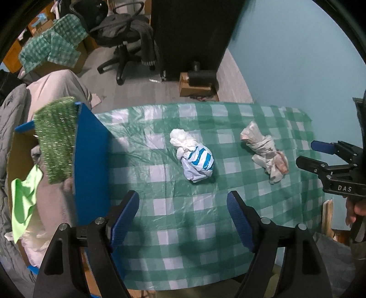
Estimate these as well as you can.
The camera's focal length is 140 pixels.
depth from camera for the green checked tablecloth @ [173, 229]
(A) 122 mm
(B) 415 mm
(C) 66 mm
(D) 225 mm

(D)

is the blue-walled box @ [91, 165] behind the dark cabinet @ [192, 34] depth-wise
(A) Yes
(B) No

(B)

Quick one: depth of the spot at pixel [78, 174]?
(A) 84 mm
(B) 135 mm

(B)

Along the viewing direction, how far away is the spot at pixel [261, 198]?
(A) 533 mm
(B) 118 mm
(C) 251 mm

(C)

